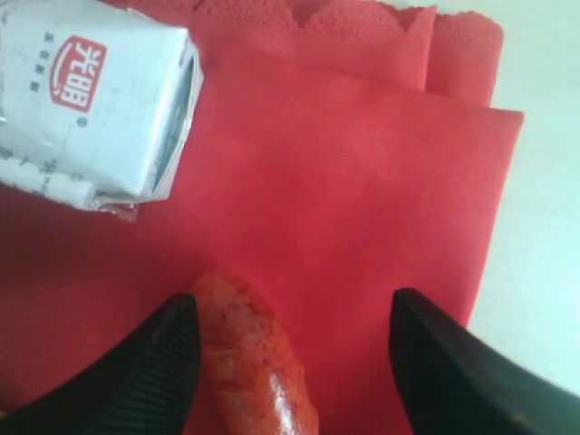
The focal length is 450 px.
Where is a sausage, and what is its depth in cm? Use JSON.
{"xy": [255, 373], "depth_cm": 13.0}
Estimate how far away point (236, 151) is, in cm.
14.9
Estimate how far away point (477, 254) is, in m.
0.14
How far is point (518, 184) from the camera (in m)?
0.16
